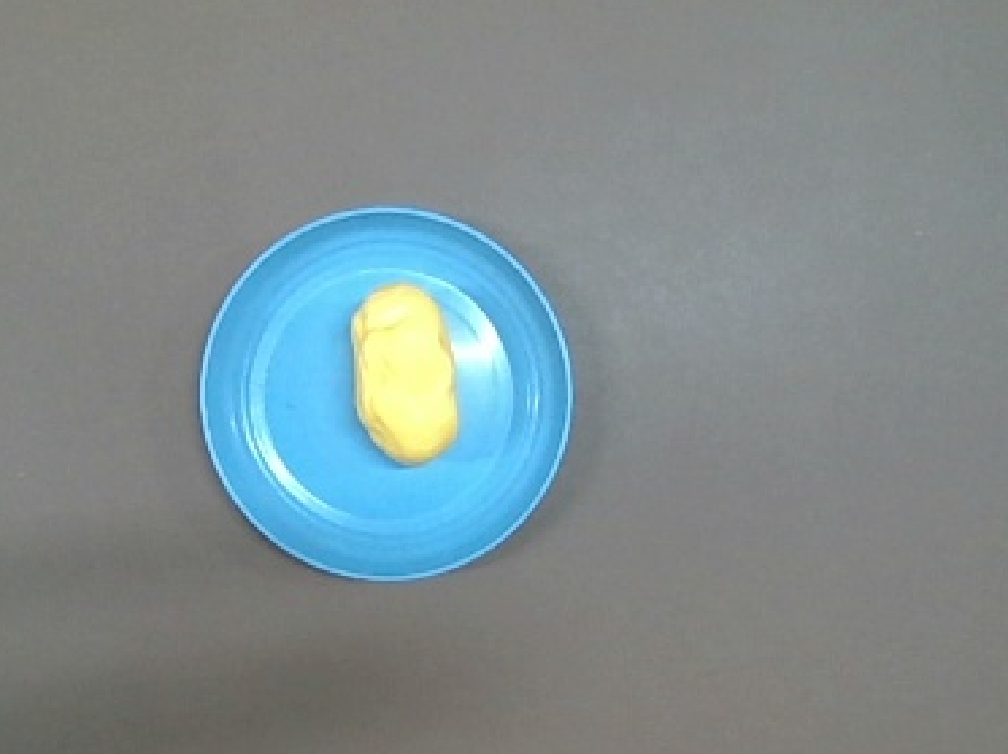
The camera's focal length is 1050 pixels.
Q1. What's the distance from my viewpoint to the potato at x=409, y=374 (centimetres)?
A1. around 51.7 cm

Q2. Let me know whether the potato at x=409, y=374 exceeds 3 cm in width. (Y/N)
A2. Y

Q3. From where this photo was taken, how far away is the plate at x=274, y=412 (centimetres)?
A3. around 56.8 cm

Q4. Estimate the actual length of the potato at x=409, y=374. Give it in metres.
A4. around 0.091 m

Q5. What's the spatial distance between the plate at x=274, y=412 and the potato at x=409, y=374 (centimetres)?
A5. around 9.3 cm

